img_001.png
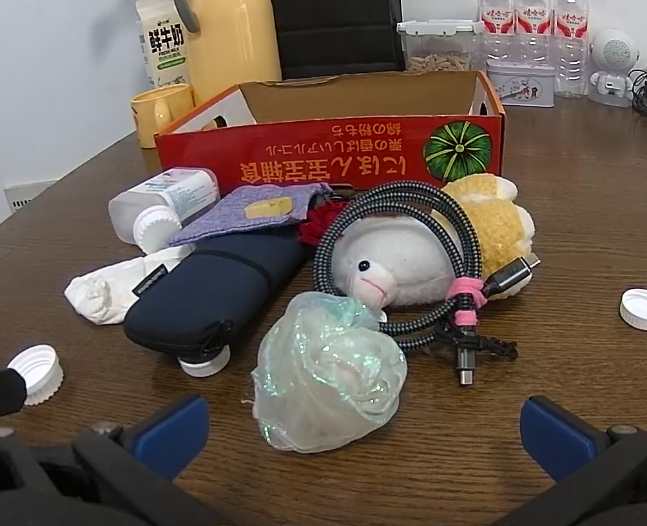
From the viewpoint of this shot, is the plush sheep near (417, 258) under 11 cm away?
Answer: no
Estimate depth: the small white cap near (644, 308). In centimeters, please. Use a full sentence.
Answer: In this image, the depth of the small white cap near (644, 308) is roughly 23.8 cm.
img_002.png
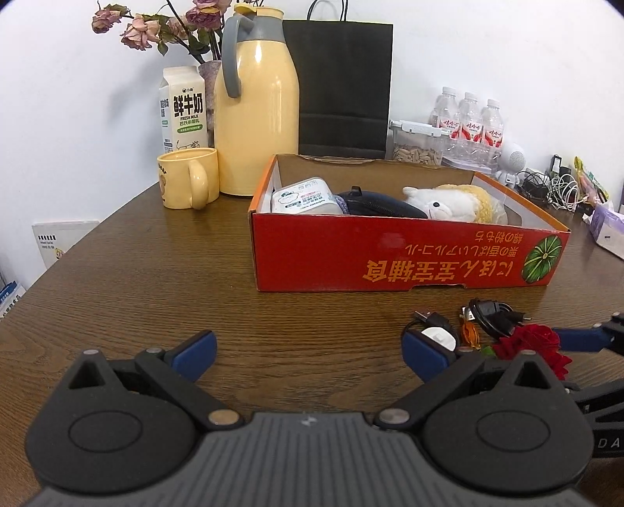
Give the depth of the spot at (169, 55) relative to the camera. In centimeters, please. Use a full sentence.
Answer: From where the picture was taken, the spot at (169, 55) is about 52.2 cm away.
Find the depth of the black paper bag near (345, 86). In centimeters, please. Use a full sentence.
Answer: The z-distance from the camera to the black paper bag near (345, 86) is 48.1 cm.
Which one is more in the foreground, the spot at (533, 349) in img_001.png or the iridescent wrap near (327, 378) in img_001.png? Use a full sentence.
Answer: The spot at (533, 349) in img_001.png and the iridescent wrap near (327, 378) in img_001.png differ in depth, and the closer of them is the iridescent wrap near (327, 378) in img_001.png.
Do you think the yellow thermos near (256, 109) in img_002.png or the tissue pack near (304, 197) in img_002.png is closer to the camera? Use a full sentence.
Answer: Between the yellow thermos near (256, 109) in img_002.png and the tissue pack near (304, 197) in img_002.png, the one more in the foreground is the tissue pack.
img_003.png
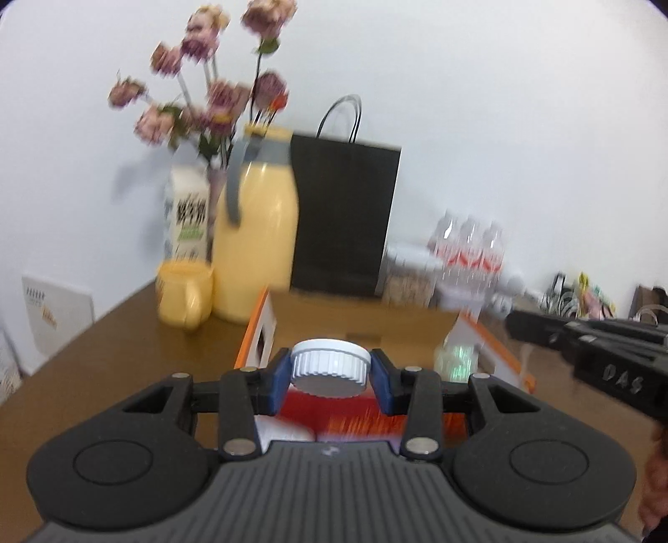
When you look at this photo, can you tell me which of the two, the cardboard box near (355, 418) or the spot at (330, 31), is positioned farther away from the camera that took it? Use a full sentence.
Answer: Of the cardboard box near (355, 418) and the spot at (330, 31), the more remote from the camera is the spot at (330, 31).
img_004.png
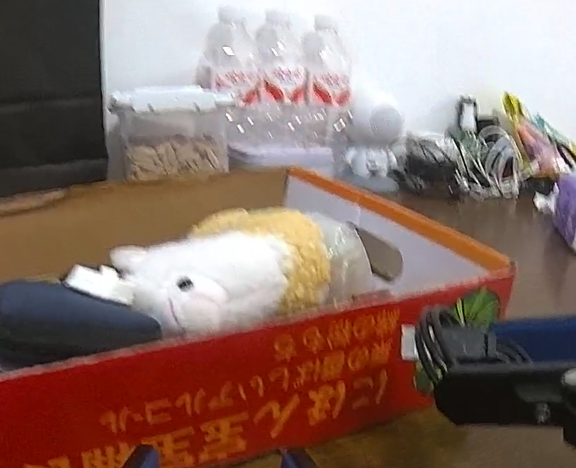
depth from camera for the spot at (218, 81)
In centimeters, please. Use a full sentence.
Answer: From the viewpoint of this photo, the spot at (218, 81) is 59.8 cm away.
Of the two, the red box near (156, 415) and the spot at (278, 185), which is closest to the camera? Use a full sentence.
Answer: Of the red box near (156, 415) and the spot at (278, 185), the one in front from the camera's view is the red box near (156, 415).
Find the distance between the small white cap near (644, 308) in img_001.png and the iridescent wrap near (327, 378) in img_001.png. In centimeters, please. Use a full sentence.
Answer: The vector from the small white cap near (644, 308) in img_001.png to the iridescent wrap near (327, 378) in img_001.png has a length of 19.8 cm.
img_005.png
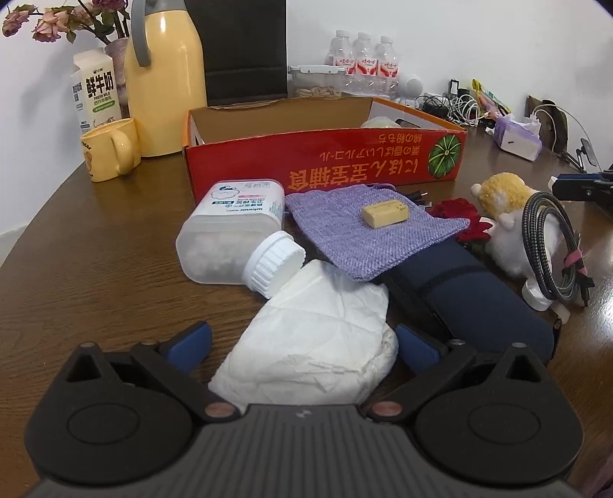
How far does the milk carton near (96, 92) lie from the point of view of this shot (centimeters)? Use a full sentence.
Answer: Relative to the camera, the milk carton near (96, 92) sits at a depth of 35.5 cm.
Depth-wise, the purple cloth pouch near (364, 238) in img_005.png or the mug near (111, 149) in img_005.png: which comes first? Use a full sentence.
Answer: In the comparison between the purple cloth pouch near (364, 238) in img_005.png and the mug near (111, 149) in img_005.png, the closer to the camera is the purple cloth pouch.
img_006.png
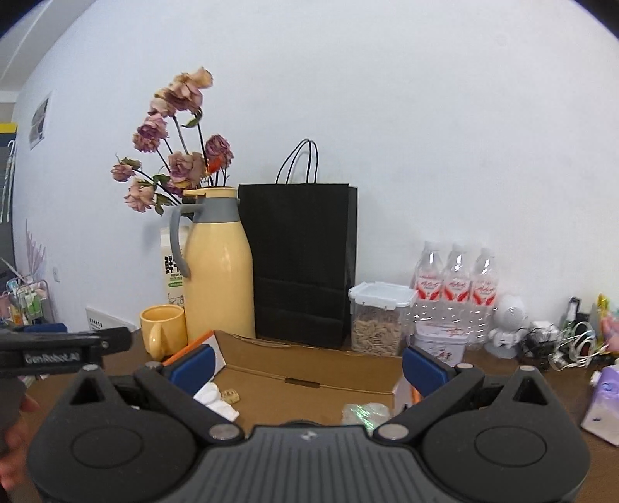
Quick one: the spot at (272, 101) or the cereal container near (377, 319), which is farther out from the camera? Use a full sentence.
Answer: Between the cereal container near (377, 319) and the spot at (272, 101), the object deeper in the scene is the spot at (272, 101).
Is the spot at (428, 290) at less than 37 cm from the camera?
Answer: no
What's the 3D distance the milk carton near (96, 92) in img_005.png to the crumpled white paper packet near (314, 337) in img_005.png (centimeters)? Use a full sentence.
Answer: The 3D distance between the milk carton near (96, 92) in img_005.png and the crumpled white paper packet near (314, 337) in img_005.png comes to 56.0 cm.
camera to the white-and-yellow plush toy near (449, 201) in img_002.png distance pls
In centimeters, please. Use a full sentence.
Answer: The distance between the camera and the white-and-yellow plush toy near (449, 201) in img_002.png comes out to 27.5 cm.
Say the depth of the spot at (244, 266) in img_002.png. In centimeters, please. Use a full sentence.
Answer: In camera coordinates, the spot at (244, 266) in img_002.png has a depth of 27.7 cm.
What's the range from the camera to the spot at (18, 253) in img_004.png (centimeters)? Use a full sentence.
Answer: The spot at (18, 253) in img_004.png has a depth from the camera of 33.9 cm.
